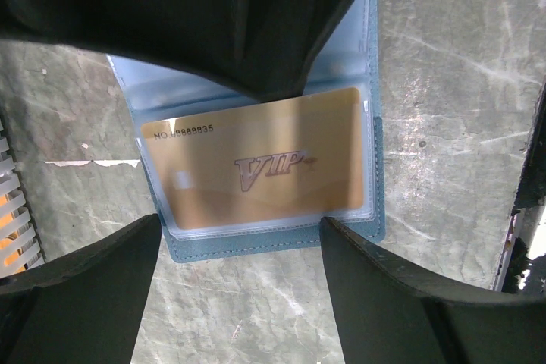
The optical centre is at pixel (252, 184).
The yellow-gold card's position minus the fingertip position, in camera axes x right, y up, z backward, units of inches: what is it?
(0.3, 1.0, 0.6)
